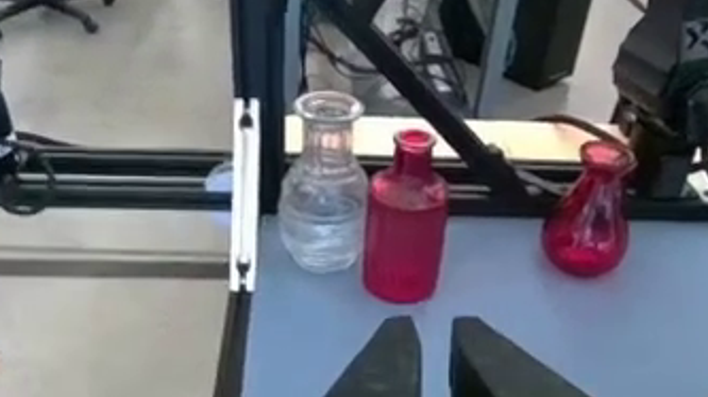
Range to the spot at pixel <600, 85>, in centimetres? It's about 259.9 cm away.
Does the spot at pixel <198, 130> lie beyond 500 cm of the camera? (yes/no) No.
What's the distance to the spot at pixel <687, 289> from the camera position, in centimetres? Around 54.9 cm.
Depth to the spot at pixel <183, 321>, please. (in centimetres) I'd estimate 162.6 cm.
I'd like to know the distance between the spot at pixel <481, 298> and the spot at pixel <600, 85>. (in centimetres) Somewhere around 228.5 cm.
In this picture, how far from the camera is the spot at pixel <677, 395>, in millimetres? 454 mm from the camera.
